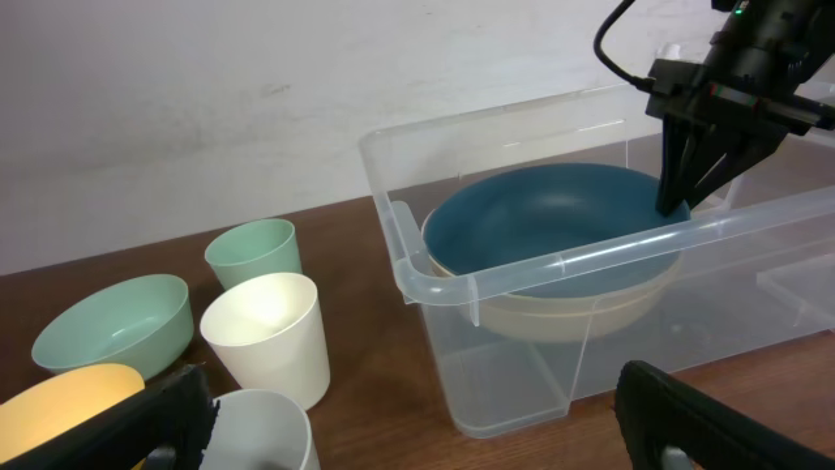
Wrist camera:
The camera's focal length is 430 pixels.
Taking the yellow bowl @ [68, 398] as the fixed target, in which direction, right or left, must the container @ [737, 304] travel within the frame?
left
Which object is more distant from the gripper's fingertips, the pale green bowl @ [128, 327] or the dark blue round bowl @ [543, 209]?
the pale green bowl
Would you say the container @ [737, 304] is closer to the viewer than the pale green bowl @ [128, 327], or farther from the viewer?
closer
Against the yellow bowl @ [68, 398], is the container @ [737, 304] down or up in the picture?
up
